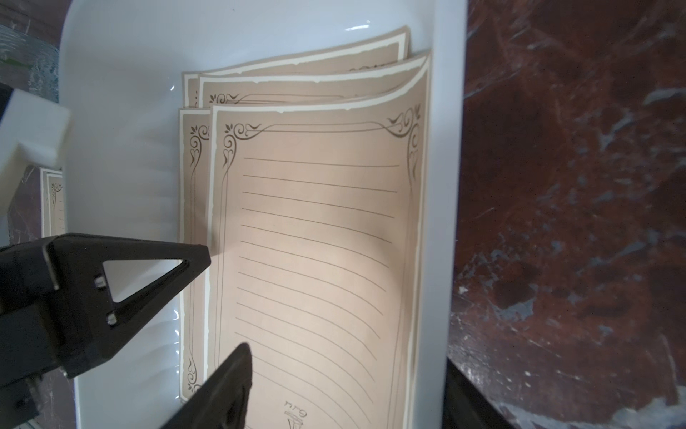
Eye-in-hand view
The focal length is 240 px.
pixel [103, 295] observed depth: 13 cm
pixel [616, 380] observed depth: 11 cm
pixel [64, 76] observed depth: 16 cm
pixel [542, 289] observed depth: 12 cm
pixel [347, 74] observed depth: 14 cm
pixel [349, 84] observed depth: 14 cm
